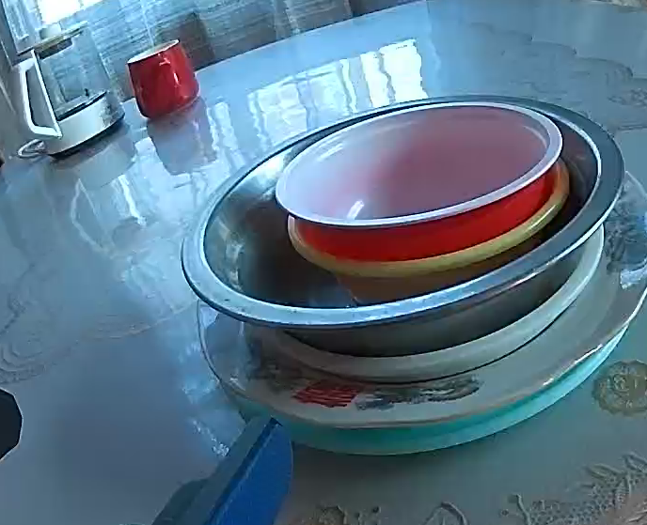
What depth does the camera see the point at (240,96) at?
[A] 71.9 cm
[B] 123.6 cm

[A] 71.9 cm

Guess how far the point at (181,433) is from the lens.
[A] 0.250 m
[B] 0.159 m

[A] 0.250 m

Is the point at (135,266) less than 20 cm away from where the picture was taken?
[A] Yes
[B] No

[B] No

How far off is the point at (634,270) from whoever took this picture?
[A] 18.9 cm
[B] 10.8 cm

[A] 18.9 cm

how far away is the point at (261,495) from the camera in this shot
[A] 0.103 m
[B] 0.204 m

[A] 0.103 m

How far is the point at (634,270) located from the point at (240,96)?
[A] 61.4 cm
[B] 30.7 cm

[A] 61.4 cm

